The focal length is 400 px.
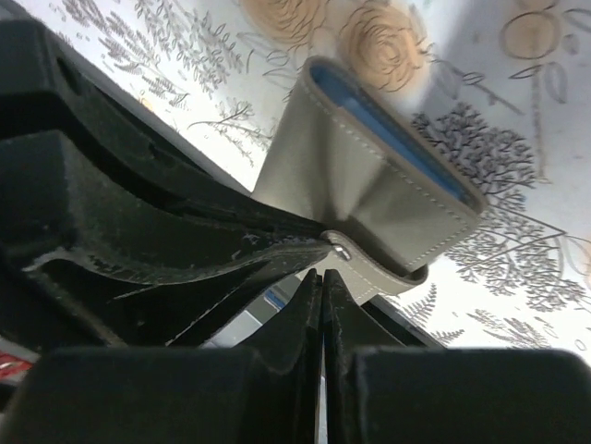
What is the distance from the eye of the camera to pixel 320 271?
0.175m

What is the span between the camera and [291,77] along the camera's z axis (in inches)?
6.00

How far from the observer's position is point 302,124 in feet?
0.454

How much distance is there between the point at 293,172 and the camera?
160 mm

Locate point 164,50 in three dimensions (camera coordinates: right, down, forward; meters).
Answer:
(-0.062, -0.082, 0.196)

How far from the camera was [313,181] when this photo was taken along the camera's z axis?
0.502ft

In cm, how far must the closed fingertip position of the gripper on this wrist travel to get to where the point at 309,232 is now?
1.7

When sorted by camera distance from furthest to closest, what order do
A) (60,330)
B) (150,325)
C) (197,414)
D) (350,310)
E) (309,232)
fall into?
(309,232)
(150,325)
(350,310)
(60,330)
(197,414)

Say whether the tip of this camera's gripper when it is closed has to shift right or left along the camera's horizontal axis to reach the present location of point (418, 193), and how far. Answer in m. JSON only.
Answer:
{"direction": "right", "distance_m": 0.028}

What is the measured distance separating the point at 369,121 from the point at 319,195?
0.132ft

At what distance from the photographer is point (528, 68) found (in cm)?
9.6

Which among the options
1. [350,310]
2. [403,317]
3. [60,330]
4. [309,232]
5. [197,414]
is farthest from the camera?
[403,317]

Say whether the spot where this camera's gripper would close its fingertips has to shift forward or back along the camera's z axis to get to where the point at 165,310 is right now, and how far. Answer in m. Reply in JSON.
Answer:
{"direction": "back", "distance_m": 0.024}

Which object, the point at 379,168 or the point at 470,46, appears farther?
the point at 379,168

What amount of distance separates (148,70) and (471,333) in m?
0.209

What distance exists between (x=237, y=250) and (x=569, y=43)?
0.321ft

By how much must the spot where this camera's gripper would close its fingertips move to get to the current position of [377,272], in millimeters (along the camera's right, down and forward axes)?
(22, 0, 8)

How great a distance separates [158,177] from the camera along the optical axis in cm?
10.4

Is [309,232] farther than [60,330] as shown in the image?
Yes

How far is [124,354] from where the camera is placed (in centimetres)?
3.5

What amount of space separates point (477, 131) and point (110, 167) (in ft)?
0.324

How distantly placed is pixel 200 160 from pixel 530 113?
0.184m

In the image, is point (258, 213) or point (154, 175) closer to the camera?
point (154, 175)

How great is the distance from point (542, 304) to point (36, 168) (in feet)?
0.506

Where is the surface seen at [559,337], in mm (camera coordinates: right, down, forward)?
(100, 43, 142)

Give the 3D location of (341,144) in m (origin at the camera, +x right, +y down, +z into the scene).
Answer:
(0.015, -0.025, 0.131)

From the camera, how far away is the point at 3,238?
58 millimetres
